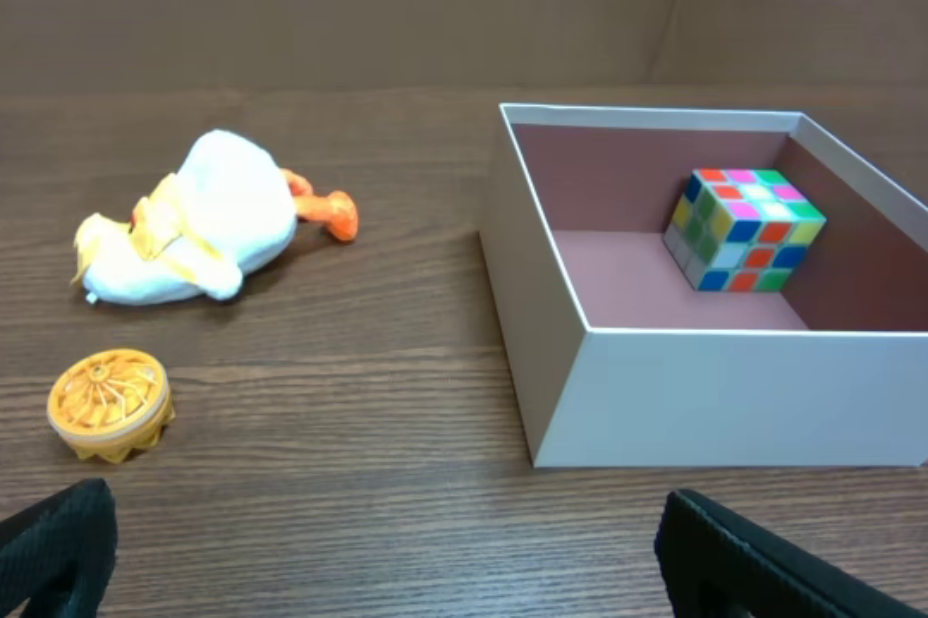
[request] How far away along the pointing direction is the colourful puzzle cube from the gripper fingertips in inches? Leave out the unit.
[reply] 9
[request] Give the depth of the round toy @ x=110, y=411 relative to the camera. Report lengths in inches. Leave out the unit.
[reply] 10
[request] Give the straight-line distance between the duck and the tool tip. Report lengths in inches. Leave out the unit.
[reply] 10
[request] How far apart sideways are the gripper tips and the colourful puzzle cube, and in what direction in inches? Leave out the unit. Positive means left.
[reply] -8
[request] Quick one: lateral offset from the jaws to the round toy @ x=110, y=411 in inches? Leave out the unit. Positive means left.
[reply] 5
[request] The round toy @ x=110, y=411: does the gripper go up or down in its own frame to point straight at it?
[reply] down
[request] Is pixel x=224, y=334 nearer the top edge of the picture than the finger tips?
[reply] yes
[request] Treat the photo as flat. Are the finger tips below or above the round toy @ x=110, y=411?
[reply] below
